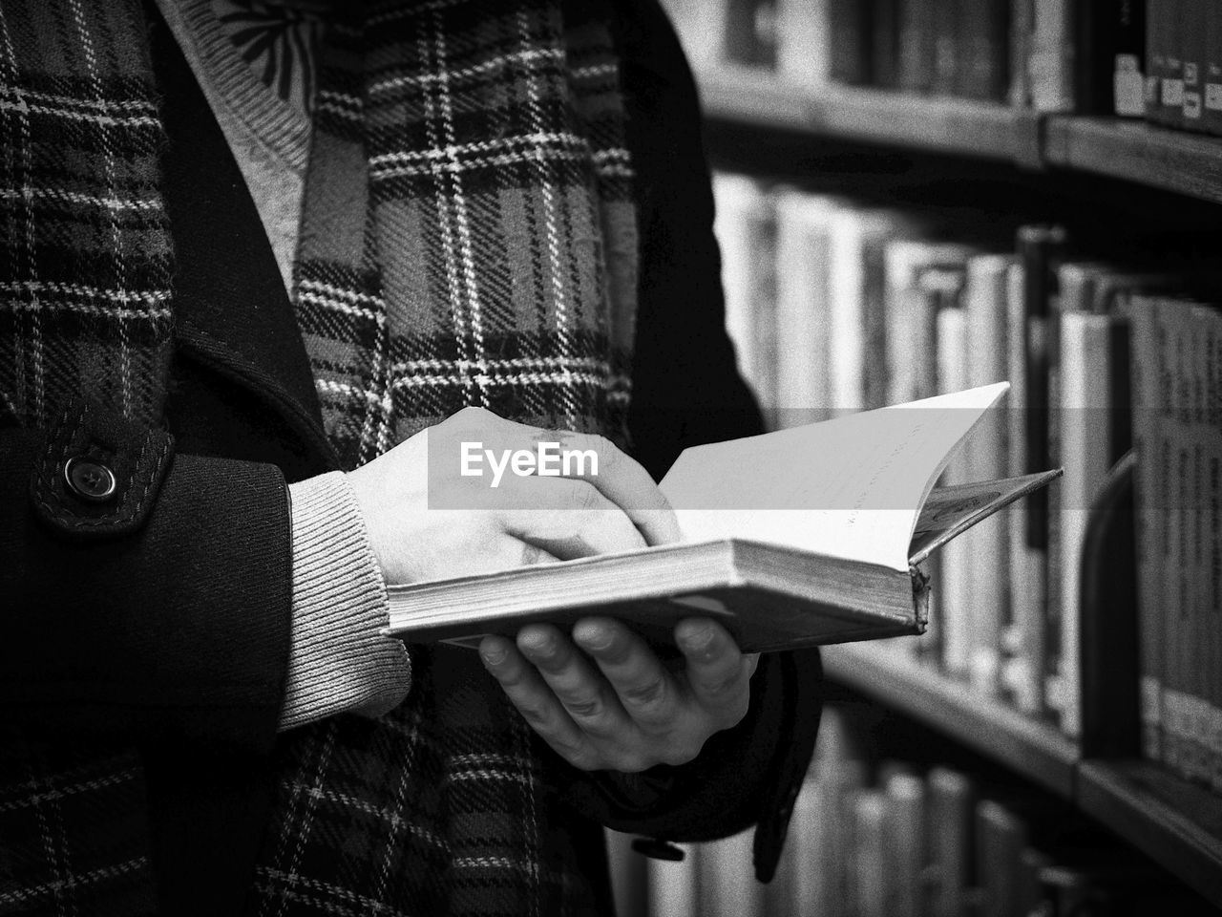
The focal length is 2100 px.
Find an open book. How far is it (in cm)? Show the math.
Location: (764, 540)
Edges: (392, 632), (1057, 471)
Size in the image = √((1057 − 392)² + (632 − 471)²) = 684 px
Physical size ≈ 24.4 cm
Depth = focal length × physical size ÷ size in the image = 2100 × 24.4 ÷ 684 = 74.9 cm
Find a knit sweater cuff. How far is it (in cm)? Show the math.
Location: (339, 611)
Edges: (324, 475), (348, 710)
Size in the image = √((348 − 324)² + (710 − 475)²) = 236 px
Physical size ≈ 9.0 cm
Depth = focal length × physical size ÷ size in the image = 2100 × 9.0 ÷ 236 = 80.1 cm
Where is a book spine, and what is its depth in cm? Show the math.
Location: (1199, 544)
Edges: (1195, 306), (1203, 782)
Size in the image = √((1203 − 1195)² + (782 − 306)²) = 476 px
Physical size ≈ 23.6 cm
Depth = focal length × physical size ÷ size in the image = 2100 × 23.6 ÷ 476 = 104.1 cm
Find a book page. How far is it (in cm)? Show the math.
Location: (828, 479)
Edges: (676, 512), (1008, 385)
Size in the image = √((1008 − 676)² + (512 − 385)²) = 355 px
Physical size ≈ 13.4 cm
Depth = focal length × physical size ÷ size in the image = 2100 × 13.4 ÷ 355 = 79.3 cm
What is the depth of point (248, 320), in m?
0.867
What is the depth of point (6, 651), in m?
0.752
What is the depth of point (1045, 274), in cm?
121.0
